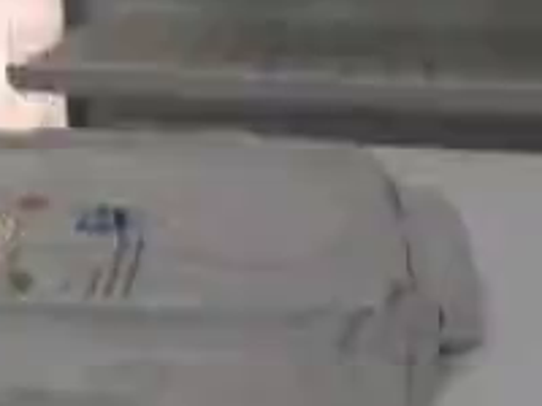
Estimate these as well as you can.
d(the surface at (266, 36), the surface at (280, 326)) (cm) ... 108.8
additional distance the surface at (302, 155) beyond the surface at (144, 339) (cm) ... 27.7
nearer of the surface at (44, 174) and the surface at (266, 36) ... surface at (44, 174)
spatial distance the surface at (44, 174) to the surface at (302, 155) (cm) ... 19.5
